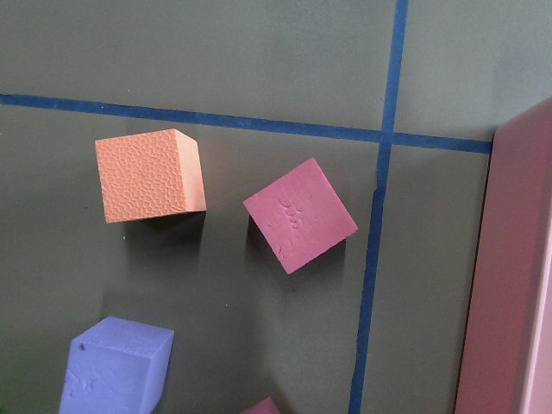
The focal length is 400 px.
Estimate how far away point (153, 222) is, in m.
0.35
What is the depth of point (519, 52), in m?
0.33
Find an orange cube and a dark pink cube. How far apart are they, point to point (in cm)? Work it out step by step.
Orange cube: pixel (149, 174), depth ≈ 28.5 cm
Dark pink cube: pixel (300, 214), depth ≈ 28.3 cm
Offset across the image ≈ 11.1 cm
Depth offset = 28.5 - 28.3 = 0.2 cm
Total distance = √(offset across the image² + depth offset²) = √(11.1² + 0.2²) = 11.1 cm
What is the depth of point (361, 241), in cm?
33.9
